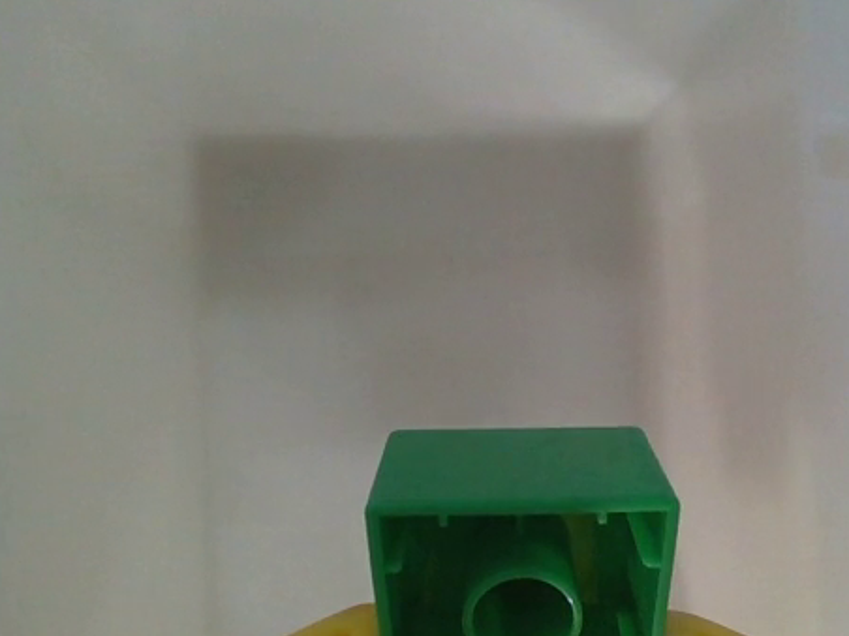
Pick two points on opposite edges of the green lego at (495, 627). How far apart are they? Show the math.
Actual size ≈ 2.8 cm
Edges: (380, 627), (663, 627)
Size in the image = 663 − 380 = 283 px
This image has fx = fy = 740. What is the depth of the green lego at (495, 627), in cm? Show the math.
Distance from the camera = focal length × actual size ÷ size in the image = 740 × 2.8 ÷ 283 = 7.3 cm
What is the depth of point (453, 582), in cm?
8.4
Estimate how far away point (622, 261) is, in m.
0.171
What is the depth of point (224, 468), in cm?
16.2
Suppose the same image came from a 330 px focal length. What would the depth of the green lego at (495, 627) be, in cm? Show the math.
Distance from the camera = focal length × actual size ÷ size in the image = 330 × 2.8 ÷ 283 = 3.3 cm
